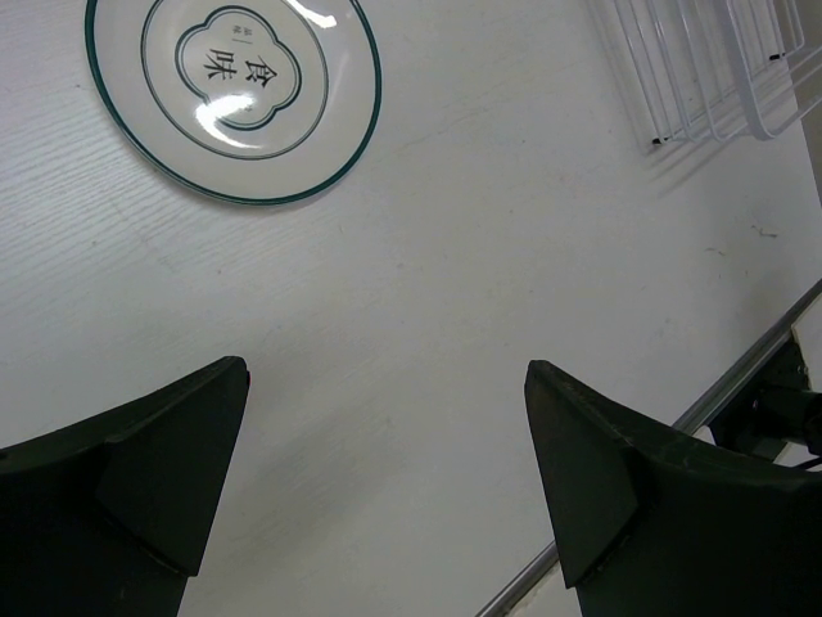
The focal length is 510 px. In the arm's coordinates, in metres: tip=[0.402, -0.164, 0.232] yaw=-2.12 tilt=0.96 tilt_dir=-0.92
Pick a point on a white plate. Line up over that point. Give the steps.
White plate: at (249, 99)
Spot straight below the gripper: (250, 332)
Error right in the image ≈ -0.002 m
Error up in the image ≈ 0.155 m
Image right, in the arm's axes = (cos(yaw), sin(yaw)) = (cos(-2.12), sin(-2.12)) = (-0.522, -0.853)
Image up, in the arm's axes = (-sin(yaw), cos(yaw)) = (0.853, -0.522)
Move = error right × image right + error up × image up = -0.002 × (-0.522, -0.853) + 0.155 × (0.853, -0.522) = (0.133, -0.079) m
Target = tip + move = (0.402, -0.164) + (0.133, -0.079) = (0.535, -0.243) m
Length of the move = √(0.133² + (-0.079)²) = 0.155 m
Lined up before moving (within 0.02 m)? 0.155 ≥ 0.02, so no
